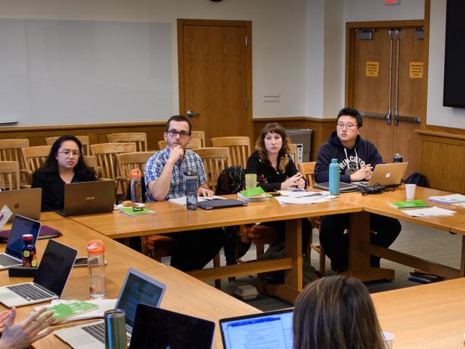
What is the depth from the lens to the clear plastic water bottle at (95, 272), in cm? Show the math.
Edges: (94, 239), (99, 298)
Actual size across the line of sight ≈ 22.0 cm
Size in pixels = √((99 − 94)² + (298 − 239)²) = 59 px
Focal length ≈ 850 px
Distance = focal length × actual size / size in pixels = 850 × 22.0 / 59 = 316.9 cm
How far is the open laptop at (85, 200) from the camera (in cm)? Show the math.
Edges: (63, 200), (116, 195)
Actual size across the line of sight ≈ 29.3 cm
Size in pixels = √((116 − 63)² + (200 − 195)²) = 53 px
Distance = focal length × actual size / size in pixels = 850 × 29.3 / 53 = 469.9 cm
